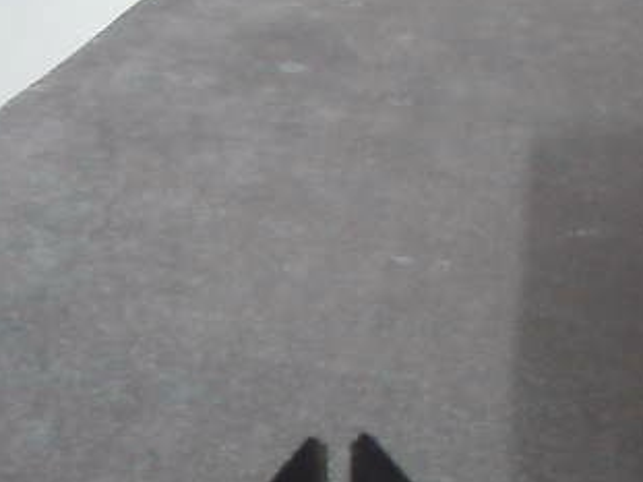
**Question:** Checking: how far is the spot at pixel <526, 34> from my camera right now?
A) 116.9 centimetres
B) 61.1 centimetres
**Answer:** B

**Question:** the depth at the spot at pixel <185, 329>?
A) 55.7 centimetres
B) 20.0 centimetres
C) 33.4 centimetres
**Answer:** C

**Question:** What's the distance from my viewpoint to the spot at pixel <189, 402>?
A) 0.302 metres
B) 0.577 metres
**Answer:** A

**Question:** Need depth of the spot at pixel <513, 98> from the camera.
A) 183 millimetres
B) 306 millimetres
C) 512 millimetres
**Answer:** C

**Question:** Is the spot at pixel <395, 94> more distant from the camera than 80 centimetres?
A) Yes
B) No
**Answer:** B

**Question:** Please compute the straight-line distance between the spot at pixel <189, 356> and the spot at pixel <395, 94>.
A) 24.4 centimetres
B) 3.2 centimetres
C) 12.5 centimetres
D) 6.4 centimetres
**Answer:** A

